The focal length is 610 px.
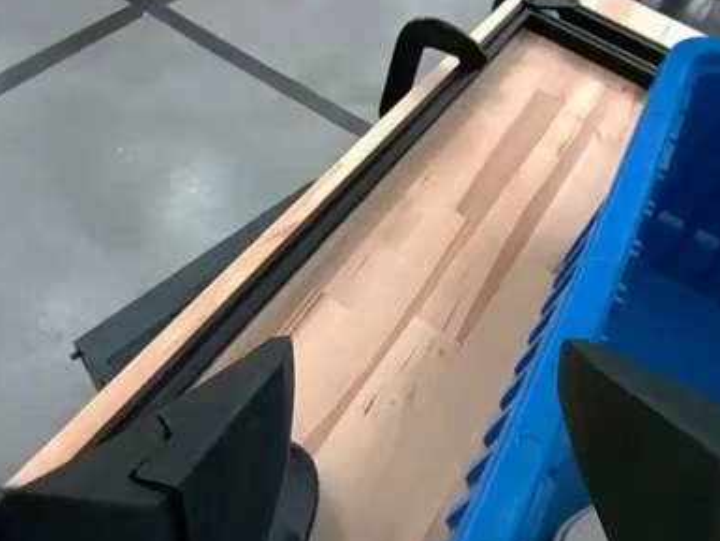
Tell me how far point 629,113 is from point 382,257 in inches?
14.85

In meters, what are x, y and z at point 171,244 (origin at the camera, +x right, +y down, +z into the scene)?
(-0.483, -0.067, 1.573)

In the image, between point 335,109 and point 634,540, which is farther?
point 335,109

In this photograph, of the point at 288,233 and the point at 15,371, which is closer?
the point at 288,233

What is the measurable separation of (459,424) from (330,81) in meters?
1.767

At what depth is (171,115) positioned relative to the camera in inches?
72.35

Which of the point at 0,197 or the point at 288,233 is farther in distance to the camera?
the point at 0,197

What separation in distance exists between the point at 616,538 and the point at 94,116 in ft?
6.381

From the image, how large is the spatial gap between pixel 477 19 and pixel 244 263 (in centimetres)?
222.3

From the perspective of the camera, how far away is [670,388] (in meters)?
0.083

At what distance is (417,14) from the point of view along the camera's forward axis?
2.338m

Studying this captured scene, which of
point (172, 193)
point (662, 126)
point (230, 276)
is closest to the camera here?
point (662, 126)

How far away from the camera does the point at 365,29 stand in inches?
87.80

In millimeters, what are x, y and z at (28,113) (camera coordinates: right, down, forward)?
(-947, -450, 1757)

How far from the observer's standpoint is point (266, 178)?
174.3cm

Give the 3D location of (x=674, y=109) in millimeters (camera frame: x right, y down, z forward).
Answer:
(184, -94, 346)

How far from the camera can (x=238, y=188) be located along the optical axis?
1.710 m

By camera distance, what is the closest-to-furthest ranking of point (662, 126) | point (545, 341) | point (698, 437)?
point (698, 437)
point (545, 341)
point (662, 126)

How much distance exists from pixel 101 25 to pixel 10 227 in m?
0.860

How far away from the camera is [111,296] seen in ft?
4.807

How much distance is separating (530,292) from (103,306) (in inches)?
47.23

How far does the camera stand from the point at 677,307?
1.706ft

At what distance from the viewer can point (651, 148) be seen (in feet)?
1.055
